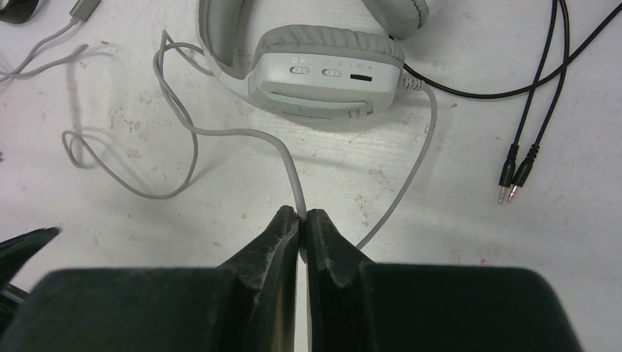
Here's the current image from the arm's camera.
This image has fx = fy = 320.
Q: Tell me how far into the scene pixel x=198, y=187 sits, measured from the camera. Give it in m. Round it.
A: ~0.34 m
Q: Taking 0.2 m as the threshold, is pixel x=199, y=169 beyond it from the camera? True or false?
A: True
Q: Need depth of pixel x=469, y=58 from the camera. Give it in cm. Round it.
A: ~26 cm
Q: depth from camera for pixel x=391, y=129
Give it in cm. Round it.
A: ~28 cm
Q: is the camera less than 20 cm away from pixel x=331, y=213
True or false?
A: False
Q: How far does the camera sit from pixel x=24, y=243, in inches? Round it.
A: ~8 in
